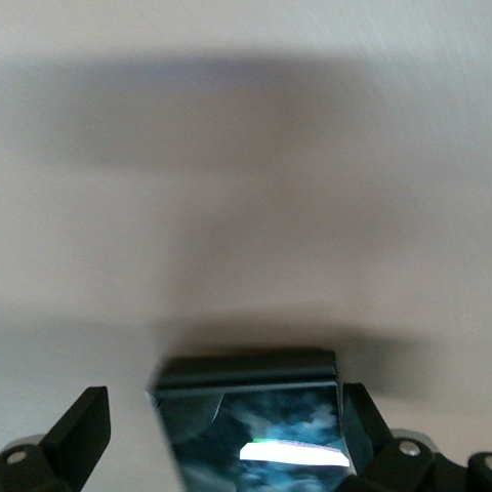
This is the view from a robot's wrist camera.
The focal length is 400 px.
[request] Which direction, up or down in its own view, must the hand go to point right at the phone? Tell me briefly.
[reply] It's down.
[request] The gripper must shift which way to line up with the phone, left or right? Tell me briefly.
[reply] right
[request] distance camera the phone
Answer in centimeters. Tell me briefly.
[reply] Maybe 16 cm.
